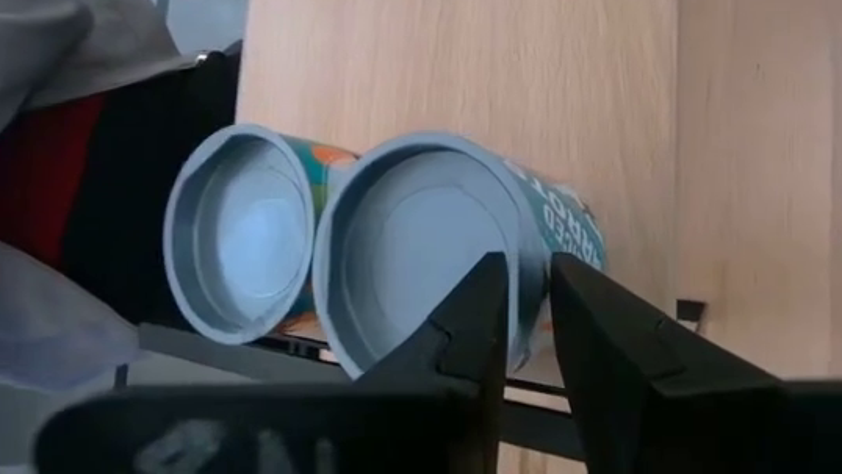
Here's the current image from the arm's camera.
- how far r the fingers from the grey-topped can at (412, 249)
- about 2.9 centimetres
